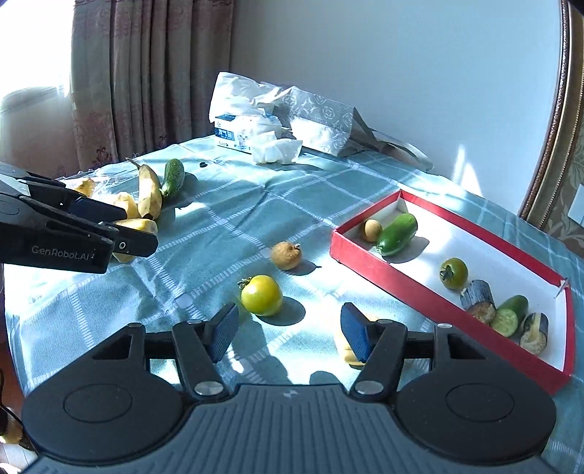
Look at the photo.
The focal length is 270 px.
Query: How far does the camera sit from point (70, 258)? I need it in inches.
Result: About 4.0 in
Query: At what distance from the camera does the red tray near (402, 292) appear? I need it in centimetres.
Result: About 24.6 cm
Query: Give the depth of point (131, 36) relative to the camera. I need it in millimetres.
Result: About 638 mm
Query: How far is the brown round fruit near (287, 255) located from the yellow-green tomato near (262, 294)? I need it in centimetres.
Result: About 6.2 cm
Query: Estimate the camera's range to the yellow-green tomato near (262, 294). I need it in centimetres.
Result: About 22.0 cm
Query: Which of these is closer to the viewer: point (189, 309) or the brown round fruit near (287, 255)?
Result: Point (189, 309)
